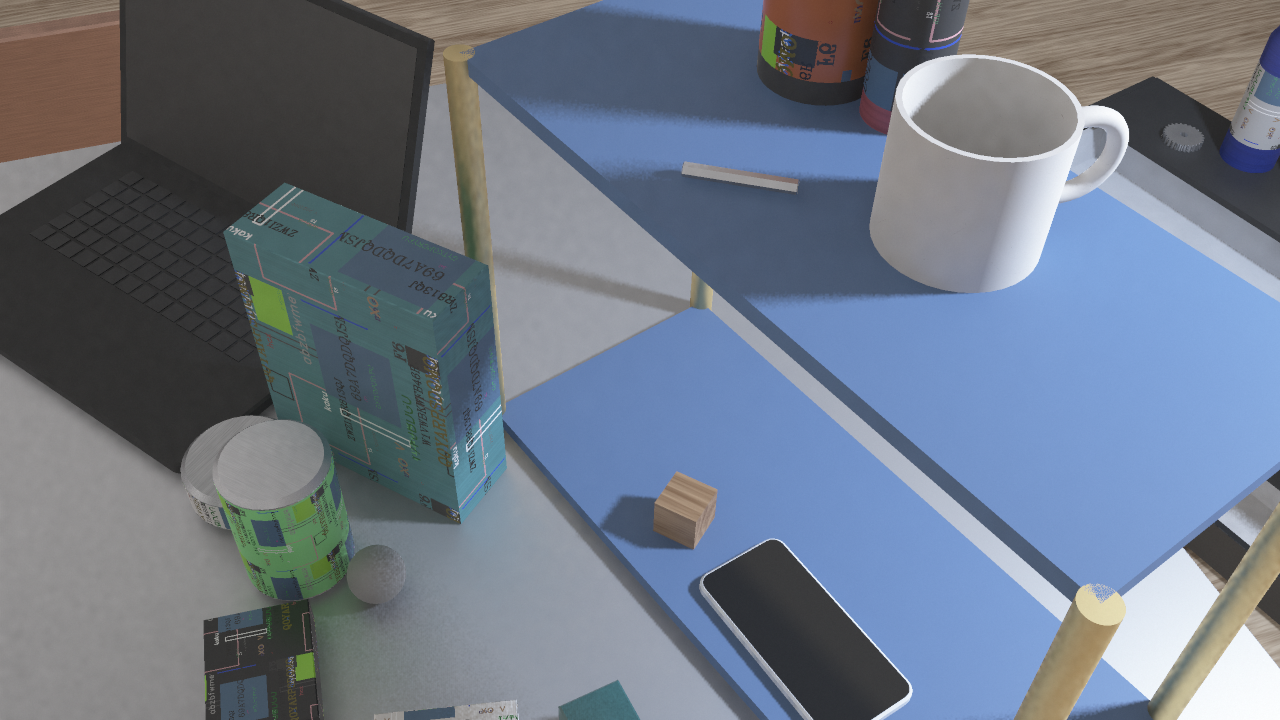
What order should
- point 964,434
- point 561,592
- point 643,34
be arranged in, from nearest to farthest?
point 964,434 → point 643,34 → point 561,592

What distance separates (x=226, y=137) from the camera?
42.59 inches

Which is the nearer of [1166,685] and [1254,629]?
[1166,685]

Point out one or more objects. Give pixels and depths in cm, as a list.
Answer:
- laptop [182,172]: 113.2 cm
- ball [376,574]: 80.8 cm

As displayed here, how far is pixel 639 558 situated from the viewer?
0.850m

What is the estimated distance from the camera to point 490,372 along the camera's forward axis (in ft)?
2.723

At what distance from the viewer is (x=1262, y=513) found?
187.3 centimetres

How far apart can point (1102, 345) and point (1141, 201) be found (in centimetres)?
138.7

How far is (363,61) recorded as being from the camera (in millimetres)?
964

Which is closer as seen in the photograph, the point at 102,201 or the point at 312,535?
the point at 312,535

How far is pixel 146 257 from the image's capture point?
1.052 metres

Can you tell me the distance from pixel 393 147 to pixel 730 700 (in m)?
0.501

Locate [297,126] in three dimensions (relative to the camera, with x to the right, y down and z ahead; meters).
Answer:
(-0.287, -0.196, 1.029)

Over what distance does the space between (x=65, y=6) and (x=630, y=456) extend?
8.199 ft

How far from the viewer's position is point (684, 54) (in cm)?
72.1

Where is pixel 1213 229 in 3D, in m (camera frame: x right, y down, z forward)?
(0.826, -0.188, 1.767)

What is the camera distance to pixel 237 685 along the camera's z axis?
0.761 meters

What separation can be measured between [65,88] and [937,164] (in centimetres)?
172.0
